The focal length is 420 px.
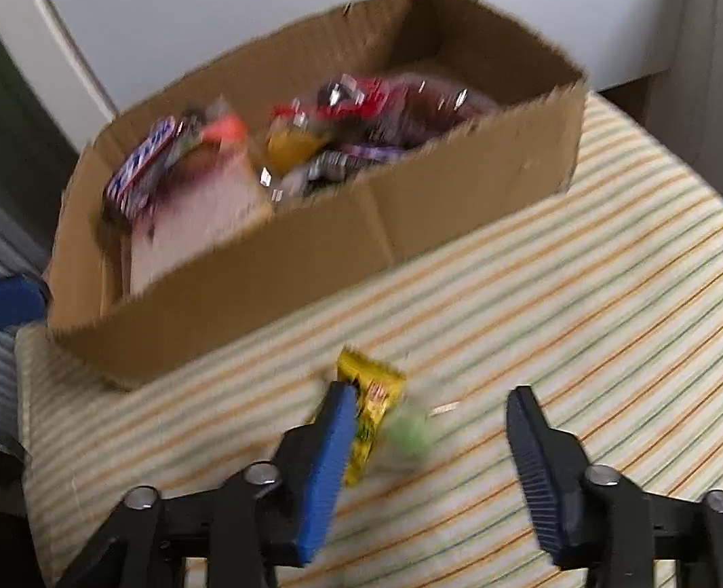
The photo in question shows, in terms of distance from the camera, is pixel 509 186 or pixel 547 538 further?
pixel 509 186

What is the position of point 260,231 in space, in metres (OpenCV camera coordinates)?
(-0.034, -0.020, 0.135)

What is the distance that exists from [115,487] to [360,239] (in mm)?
171

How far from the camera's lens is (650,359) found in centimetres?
13.2

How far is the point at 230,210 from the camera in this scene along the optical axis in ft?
0.579

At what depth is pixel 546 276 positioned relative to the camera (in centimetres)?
16.4

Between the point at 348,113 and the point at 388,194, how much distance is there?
74 mm

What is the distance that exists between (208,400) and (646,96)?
658 mm

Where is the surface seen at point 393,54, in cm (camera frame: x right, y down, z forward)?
(1.7, -16.9, 26.1)

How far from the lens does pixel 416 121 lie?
0.586 ft

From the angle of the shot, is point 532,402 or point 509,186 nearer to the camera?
point 532,402

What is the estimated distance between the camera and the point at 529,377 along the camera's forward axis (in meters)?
0.146

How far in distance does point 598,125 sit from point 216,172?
0.210 m

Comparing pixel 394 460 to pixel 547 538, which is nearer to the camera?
pixel 547 538

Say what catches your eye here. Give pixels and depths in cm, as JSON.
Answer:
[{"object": "shallow cardboard box", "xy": [458, 186], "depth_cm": 15.4}, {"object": "tabletop", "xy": [627, 335], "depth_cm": 14.0}]

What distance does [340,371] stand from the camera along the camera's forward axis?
0.527 ft

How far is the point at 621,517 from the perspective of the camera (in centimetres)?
5.6

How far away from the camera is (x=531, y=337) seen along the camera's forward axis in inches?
6.04
